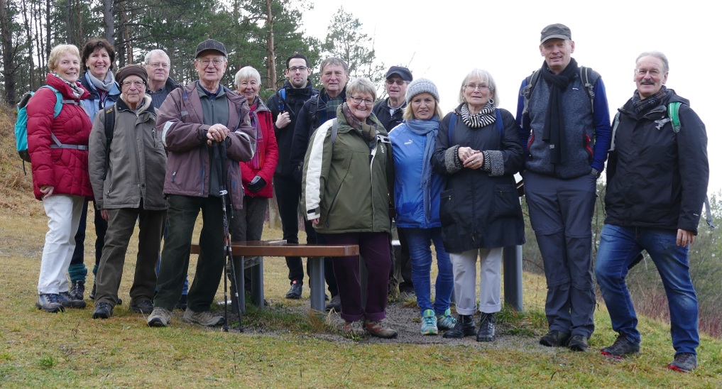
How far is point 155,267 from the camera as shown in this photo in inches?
218

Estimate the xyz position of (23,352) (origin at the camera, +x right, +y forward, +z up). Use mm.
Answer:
(-2153, 3863, -1008)

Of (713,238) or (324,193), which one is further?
(713,238)

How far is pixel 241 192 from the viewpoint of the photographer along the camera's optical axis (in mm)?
5039

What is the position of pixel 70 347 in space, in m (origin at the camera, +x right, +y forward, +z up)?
(-1.92, 4.00, -1.01)

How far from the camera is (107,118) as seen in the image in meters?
5.27

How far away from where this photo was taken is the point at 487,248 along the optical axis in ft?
15.3

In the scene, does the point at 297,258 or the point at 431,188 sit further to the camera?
the point at 297,258

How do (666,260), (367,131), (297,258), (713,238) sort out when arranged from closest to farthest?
1. (666,260)
2. (367,131)
3. (297,258)
4. (713,238)

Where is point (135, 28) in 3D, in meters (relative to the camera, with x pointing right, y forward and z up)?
(-8.98, 24.06, 6.62)

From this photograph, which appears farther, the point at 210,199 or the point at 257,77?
the point at 257,77

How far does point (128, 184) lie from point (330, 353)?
91.0 inches

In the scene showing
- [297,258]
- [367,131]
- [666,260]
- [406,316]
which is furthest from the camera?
[297,258]

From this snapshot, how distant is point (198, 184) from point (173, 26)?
1658 centimetres

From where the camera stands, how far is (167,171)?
189 inches

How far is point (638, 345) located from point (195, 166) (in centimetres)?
364

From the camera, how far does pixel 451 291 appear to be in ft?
17.3

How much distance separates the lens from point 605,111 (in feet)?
14.9

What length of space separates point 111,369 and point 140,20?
838 inches

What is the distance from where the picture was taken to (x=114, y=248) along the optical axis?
5191 millimetres

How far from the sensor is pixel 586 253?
14.9 feet

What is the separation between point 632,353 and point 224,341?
3.00 metres

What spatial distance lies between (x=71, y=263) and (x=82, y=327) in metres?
1.59
